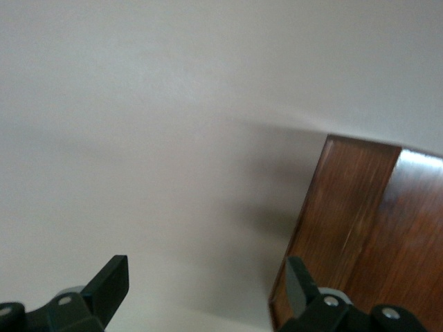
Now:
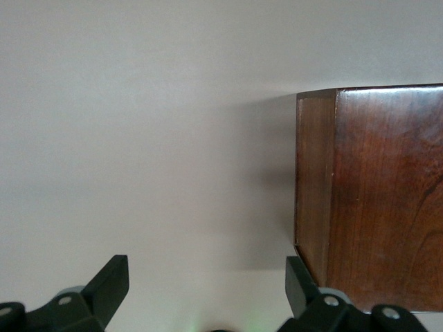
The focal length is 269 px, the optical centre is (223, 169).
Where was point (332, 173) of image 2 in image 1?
[360, 249]
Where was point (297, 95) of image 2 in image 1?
[329, 136]
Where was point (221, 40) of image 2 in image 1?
[263, 45]
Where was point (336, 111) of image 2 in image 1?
[393, 175]
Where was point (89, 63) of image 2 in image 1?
[103, 19]
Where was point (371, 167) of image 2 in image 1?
[411, 256]
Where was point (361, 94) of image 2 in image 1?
[431, 166]
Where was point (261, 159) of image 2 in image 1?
[264, 193]
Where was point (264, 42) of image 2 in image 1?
[311, 64]
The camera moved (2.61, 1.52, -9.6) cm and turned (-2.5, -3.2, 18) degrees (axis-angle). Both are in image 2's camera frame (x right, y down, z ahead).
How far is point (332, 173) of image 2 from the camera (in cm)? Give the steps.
Match in image 1: (360, 249)
Lens distortion: small
Without the rotation = (360, 249) rotated by (2.5, 3.2, -18) degrees = (395, 189)
Shift in x = 395 - 332 = 63 px
Pixels from centre = 395 - 223 = 172 px
Depth = (focal length · move right - pixels from centre · move ahead) / shift = (269 · 2.61 - 172 · (-9.6)) / 63 = (702.09 - (-1651.2)) / 63 = 2353.29 / 63 = 37.4 cm
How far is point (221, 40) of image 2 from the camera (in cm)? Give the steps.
Match in image 1: (263, 45)
Lens distortion: small
Without the rotation = (263, 45) rotated by (2.5, 3.2, -18) degrees = (236, 21)
Shift in y = 21 - 40 = -19 px
Pixels from centre = 21 - 169 = -148 px
Depth = (focal length · move down - pixels from centre · move ahead) / shift = (269 · 1.52 - (-148) · (-9.6)) / (-19) = (408.88 - 1420.8) / (-19) = -1011.92 / (-19) = 53.3 cm
